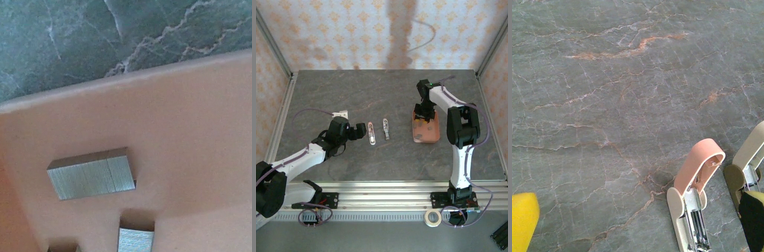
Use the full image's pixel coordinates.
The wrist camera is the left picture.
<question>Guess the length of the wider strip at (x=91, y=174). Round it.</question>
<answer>~3cm</answer>
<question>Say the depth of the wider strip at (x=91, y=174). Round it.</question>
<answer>~9cm</answer>
